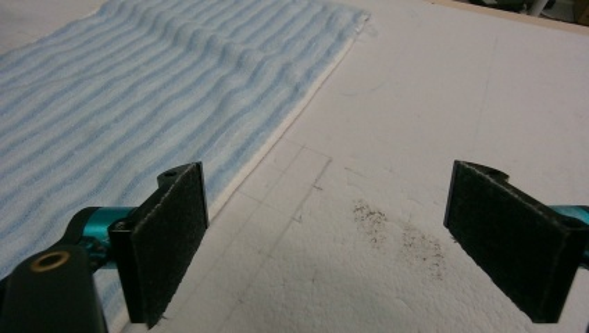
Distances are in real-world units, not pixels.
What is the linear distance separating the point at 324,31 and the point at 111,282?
264 mm

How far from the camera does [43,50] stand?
0.879ft

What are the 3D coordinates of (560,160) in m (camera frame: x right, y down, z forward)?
(0.162, -0.004, 0.182)

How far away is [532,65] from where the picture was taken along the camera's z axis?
0.249m

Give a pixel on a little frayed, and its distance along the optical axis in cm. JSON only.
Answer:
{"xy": [357, 21], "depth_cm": 30.1}

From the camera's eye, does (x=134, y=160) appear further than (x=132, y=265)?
Yes

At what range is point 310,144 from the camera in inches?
7.56

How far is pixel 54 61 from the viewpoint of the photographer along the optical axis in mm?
256

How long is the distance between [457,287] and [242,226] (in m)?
0.105

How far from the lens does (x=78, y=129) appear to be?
7.95 inches

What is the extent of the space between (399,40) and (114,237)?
0.936 ft

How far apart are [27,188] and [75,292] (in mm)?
171

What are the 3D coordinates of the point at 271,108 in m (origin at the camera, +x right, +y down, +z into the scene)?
(-0.016, -0.041, 0.215)

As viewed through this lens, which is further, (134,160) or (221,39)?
(221,39)

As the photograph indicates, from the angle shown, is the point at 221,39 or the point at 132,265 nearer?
the point at 132,265

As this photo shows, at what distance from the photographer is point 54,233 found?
153 millimetres

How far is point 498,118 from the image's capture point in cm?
20.7

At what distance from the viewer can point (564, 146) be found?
19.0cm
